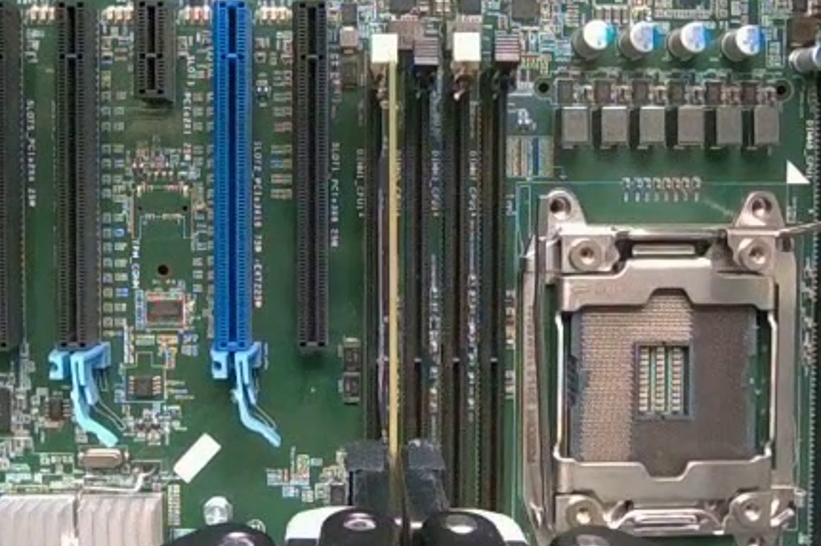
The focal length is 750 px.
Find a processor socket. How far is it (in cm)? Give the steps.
Position in the image: (659, 331)
Edges: (522, 372), (795, 377)
Size in pixels = sqrt((795 - 522)^2 + (377 - 372)^2) = 273 px
Actual size ≈ 7.6 cm
Depth = focal length * actual size / size in pixels = 750 * 7.6 / 273 = 20.9 cm
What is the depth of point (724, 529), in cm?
20.2
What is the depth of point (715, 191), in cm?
20.5
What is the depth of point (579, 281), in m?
0.199
